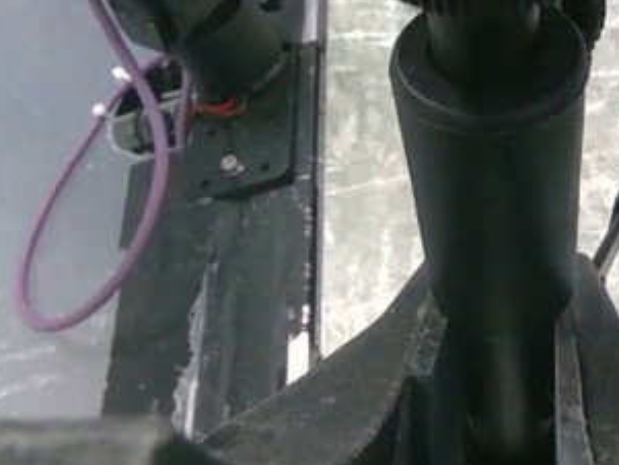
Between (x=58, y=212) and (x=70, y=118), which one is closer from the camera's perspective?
(x=58, y=212)

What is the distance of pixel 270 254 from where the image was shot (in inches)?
21.10

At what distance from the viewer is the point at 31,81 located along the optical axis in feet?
2.39

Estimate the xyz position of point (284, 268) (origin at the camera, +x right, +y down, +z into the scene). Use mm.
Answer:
(-11, 20, 526)

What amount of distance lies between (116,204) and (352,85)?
0.545 feet

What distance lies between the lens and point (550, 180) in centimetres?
9.0

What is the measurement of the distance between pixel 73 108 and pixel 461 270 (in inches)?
24.45

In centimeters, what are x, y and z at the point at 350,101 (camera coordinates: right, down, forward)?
(2.7, -8.3, 57.7)

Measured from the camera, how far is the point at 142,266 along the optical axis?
22.53 inches

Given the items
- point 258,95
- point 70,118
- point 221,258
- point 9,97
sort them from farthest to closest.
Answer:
point 9,97 > point 70,118 > point 258,95 > point 221,258

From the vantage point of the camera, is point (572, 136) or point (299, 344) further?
point (299, 344)

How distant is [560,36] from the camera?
8.1cm

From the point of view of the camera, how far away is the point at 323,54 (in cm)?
61.5

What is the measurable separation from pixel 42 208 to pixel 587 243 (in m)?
0.37

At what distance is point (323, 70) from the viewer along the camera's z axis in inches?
23.79

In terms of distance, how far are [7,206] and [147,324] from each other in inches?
6.71

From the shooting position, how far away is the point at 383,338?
105 mm

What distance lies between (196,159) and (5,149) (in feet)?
0.56

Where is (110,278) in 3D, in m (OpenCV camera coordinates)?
(-0.103, 0.024, 0.535)

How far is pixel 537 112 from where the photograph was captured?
82 millimetres

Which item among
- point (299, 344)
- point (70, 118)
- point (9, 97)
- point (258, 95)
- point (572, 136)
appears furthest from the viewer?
point (9, 97)

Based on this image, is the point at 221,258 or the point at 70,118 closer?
the point at 221,258

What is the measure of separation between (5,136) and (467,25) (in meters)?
0.67
